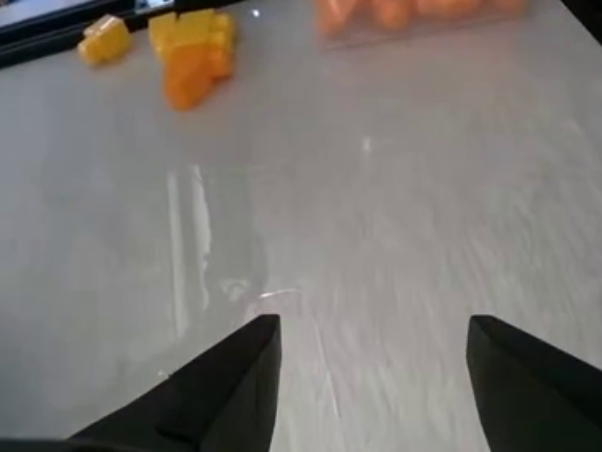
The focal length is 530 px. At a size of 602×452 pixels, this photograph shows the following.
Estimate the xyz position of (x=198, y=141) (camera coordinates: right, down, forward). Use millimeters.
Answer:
(-96, -78, 497)

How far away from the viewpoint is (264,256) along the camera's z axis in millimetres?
399

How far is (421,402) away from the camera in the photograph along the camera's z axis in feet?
1.01

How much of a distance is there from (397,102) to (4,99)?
0.45 m

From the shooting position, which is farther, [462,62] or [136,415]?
[462,62]

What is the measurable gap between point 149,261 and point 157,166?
109mm

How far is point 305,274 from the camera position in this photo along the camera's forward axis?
15.03 inches

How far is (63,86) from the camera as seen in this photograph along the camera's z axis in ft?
1.98

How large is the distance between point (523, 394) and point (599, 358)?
0.887 feet

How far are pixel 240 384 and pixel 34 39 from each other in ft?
2.33

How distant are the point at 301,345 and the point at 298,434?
59 millimetres

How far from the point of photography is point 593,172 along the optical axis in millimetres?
385

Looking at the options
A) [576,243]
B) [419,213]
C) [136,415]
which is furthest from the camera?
[419,213]

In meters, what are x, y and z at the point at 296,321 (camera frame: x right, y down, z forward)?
(-0.003, 0.066, 0.359)

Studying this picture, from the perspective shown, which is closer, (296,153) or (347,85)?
(296,153)

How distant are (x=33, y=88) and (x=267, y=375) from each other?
0.64 metres

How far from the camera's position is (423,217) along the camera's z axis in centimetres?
39.1

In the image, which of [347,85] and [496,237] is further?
[347,85]

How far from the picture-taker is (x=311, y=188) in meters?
0.43

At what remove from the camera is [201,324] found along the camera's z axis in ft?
1.22

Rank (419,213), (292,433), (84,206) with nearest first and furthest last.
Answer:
(292,433)
(419,213)
(84,206)

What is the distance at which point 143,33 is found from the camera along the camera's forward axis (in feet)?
2.10

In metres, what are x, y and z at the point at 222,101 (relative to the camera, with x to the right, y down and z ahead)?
(-0.078, -0.123, 0.528)
